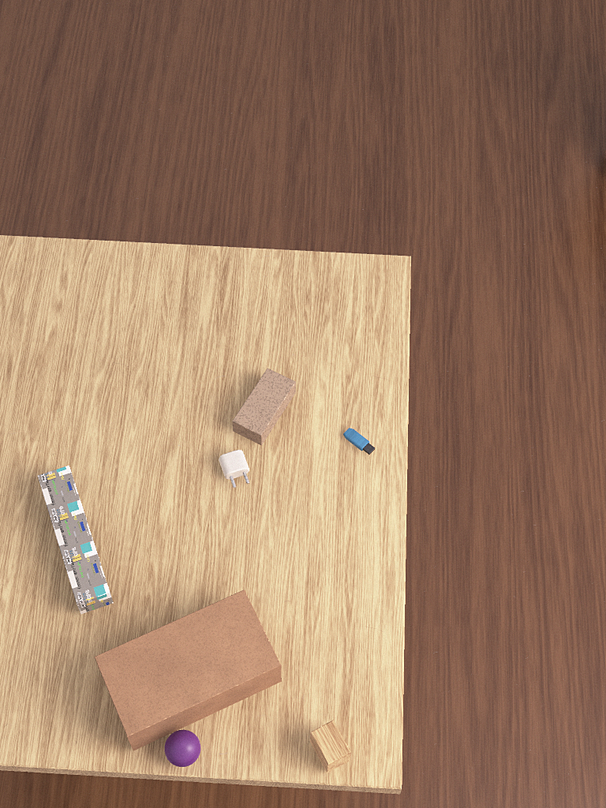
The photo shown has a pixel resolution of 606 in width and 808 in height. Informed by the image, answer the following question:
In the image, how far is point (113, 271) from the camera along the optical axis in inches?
74.19

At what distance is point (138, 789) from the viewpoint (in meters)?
2.184

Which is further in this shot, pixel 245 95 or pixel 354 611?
pixel 245 95

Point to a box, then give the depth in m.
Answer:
[75, 540], 1.629 m

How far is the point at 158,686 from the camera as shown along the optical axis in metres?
1.505

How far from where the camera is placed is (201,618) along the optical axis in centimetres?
154.8

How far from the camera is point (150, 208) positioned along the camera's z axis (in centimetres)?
280.5

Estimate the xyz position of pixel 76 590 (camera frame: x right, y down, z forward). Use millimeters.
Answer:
(-287, 237, 1595)

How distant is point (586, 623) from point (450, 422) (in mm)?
483

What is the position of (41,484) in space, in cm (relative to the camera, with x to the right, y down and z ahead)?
(-34.7, 10.7, 166.7)

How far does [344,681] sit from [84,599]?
1.128 feet

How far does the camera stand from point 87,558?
63.65 inches

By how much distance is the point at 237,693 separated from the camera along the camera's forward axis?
1.537 metres

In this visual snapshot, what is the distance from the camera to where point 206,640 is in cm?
153.4

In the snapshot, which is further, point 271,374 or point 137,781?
point 137,781

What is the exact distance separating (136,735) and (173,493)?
348 mm

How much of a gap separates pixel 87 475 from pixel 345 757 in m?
0.521

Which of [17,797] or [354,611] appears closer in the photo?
[354,611]
